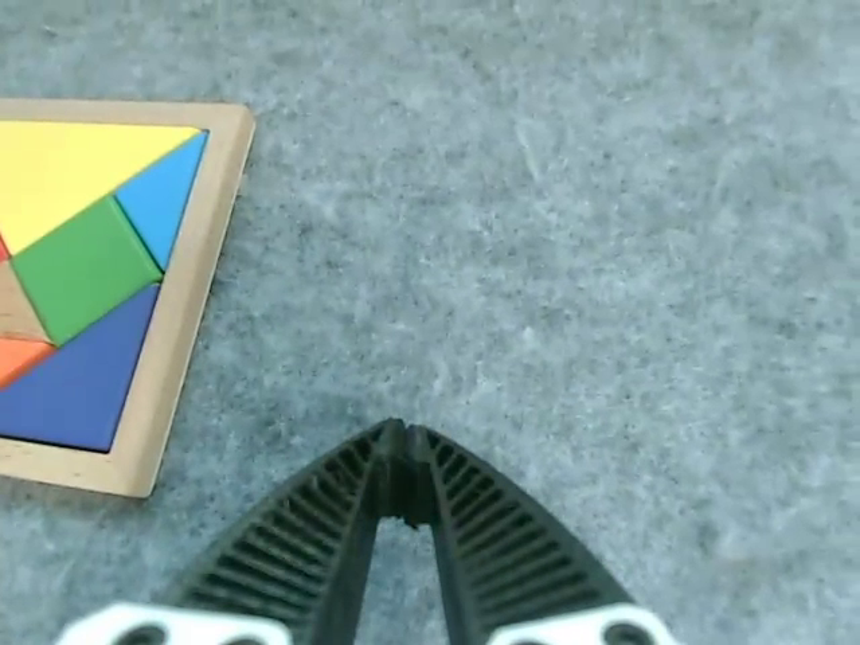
What does the green square measure across?
(A) 1.4 inches (B) 2.9 inches
Answer: (A) 1.4 inches
How far away from the viewer does the yellow triangle at column 58, row 167 sit?
(A) 3.8 inches (B) 7.6 inches (C) 1.9 inches (D) 15.2 inches
Answer: (B) 7.6 inches
